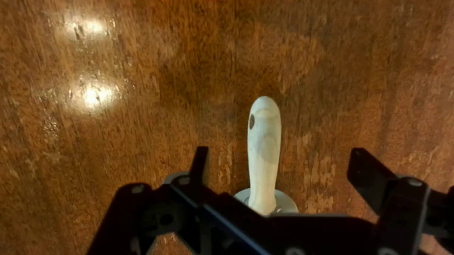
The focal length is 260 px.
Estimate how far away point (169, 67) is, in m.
0.180
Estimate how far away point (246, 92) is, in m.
0.197
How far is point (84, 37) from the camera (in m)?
0.164
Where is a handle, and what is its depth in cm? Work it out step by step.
Position in the image: (265, 128)
Edge pixels: (247, 154), (279, 156)
Apparent size = √((279 − 247)² + (156 − 154)²) = 32 px
Real size ≈ 2.2 cm
Depth = focal length × real size / apparent size = 260 × 2.2 / 32 = 17.9 cm
